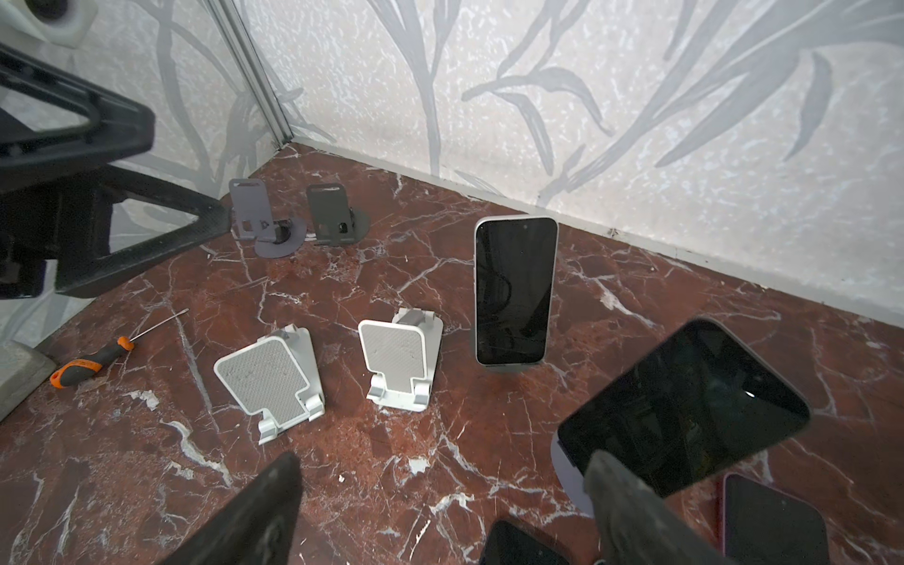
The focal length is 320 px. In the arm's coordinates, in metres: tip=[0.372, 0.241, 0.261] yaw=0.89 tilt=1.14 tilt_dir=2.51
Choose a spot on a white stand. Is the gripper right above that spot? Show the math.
White stand: pixel (400, 344)
Where the gripper would land: (469, 528)
Offset right in the picture ~ -0.058 m
Offset up in the picture ~ 0.128 m
Picture right, in the arm's axes = (cos(yaw), sin(yaw)) = (cos(0.89), sin(0.89)) = (0.629, 0.777)
Picture up, in the arm's axes = (-sin(yaw), cos(yaw)) = (-0.777, 0.629)
Move = offset right * picture right + offset up * picture up = -0.058 * (0.629, 0.777) + 0.128 * (-0.777, 0.629) = (-0.136, 0.035) m
Goal = tip + move = (0.372, 0.241) + (-0.136, 0.035) = (0.236, 0.276) m
Distance to move = sqrt((-0.136)**2 + 0.035**2) = 0.140 m
Lined up (within 0.02 m)? 0.140 >= 0.02, so no
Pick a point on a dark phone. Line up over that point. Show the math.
Dark phone: pixel (698, 407)
Where the gripper would land: (469, 528)
Offset right in the picture ~ 0.152 m
Offset up in the picture ~ 0.052 m
Picture right, in the arm's axes = (cos(yaw), sin(yaw)) = (cos(0.89), sin(0.89)) = (0.629, 0.777)
Picture up, in the arm's axes = (-sin(yaw), cos(yaw)) = (-0.777, 0.629)
Move = offset right * picture right + offset up * picture up = 0.152 * (0.629, 0.777) + 0.052 * (-0.777, 0.629) = (0.055, 0.151) m
Goal = tip + move = (0.372, 0.241) + (0.055, 0.151) = (0.427, 0.392) m
Distance to move = sqrt(0.055**2 + 0.151**2) = 0.161 m
Lined up before moving (within 0.02 m)? 0.161 >= 0.02, so no
